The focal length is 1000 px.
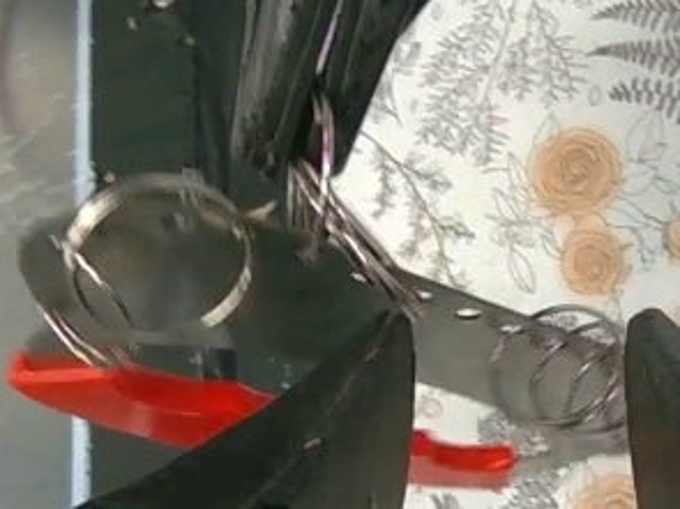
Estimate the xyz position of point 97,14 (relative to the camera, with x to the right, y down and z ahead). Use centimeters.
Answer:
(-12.3, -12.5, 54.5)

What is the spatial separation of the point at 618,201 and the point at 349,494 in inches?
13.11

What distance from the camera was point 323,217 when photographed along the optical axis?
0.149 m

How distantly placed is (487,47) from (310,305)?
0.321 m

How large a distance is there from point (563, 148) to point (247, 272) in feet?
0.985

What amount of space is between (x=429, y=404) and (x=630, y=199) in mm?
120

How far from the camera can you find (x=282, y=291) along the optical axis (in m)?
0.153

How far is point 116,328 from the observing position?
5.90 inches

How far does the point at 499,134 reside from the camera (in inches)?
17.20

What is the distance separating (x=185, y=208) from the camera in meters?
0.144

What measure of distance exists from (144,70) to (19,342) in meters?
0.145

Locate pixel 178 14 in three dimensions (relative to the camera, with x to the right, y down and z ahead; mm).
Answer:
(-79, -122, 523)

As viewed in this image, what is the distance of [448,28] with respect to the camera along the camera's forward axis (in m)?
0.461

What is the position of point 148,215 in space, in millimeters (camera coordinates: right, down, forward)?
(-25, -6, 143)

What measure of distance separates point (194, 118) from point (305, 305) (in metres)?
0.360

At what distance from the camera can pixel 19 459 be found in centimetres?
49.4

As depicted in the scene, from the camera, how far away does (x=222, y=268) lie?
0.487ft

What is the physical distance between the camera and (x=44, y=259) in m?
0.148
